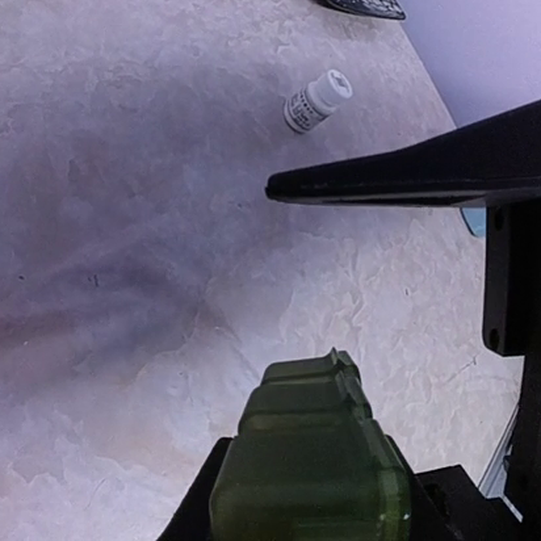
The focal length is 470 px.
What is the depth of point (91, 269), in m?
0.207
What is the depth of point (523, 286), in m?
0.130
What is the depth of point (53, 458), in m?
0.161
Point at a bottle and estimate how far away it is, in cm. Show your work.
Pixel: (318, 100)
Opposite edges: (286, 123), (347, 80)
Span in the image = √((347 − 286)² + (123 − 80)²) = 75 px
True span ≈ 5.6 cm
Distance from the camera = focal length × true span / span in the image = 470 × 5.6 / 75 = 35.1 cm
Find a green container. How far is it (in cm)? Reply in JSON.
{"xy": [313, 472], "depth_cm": 5.3}
